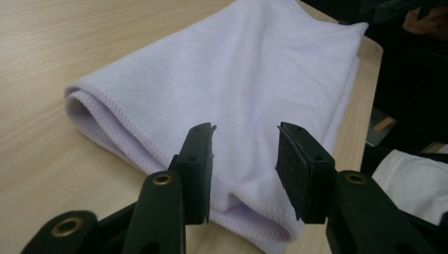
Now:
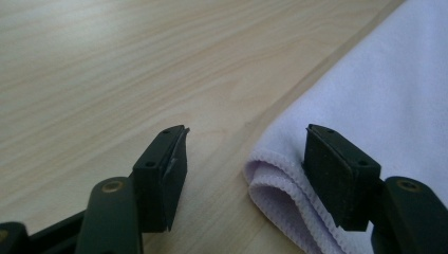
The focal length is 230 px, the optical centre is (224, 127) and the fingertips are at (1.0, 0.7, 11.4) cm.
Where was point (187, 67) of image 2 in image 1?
[78, 41]
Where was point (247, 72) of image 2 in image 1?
[124, 43]
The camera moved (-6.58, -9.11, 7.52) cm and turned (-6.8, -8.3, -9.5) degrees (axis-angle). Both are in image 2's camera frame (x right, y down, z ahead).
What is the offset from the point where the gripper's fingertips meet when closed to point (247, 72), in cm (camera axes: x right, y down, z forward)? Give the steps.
Match in image 1: (124, 43)
Lens distortion: small
With the camera's turn undone = (124, 43) rotated by (6.8, 8.3, 9.5) degrees = (174, 2)
Parallax in x = 174 - 247 = -73 px
Pixels from centre = 174 - 224 = -50 px
Depth = (focal length × move right - pixels from centre × move ahead) / parallax = (230 × (-6.58) - (-50) × 7.52) / (-73) = (-1513.4 - (-376)) / (-73) = -1137.4 / (-73) = 15.6 cm
Right of the camera = (x - centre x) × depth / focal length = (247 - 224) × 15.6 / 230 = 1.6 cm
Down from the camera = (y - centre y) × depth / focal length = (72 - 127) × 15.6 / 230 = -3.7 cm
Offset = (right, down, depth) - fingertips = (1.6, -3.7, 15.6) - (1.0, 0.7, 11.4) = (0.6, -4.4, 4.2) cm
Would the fingertips close on that exact spot? no
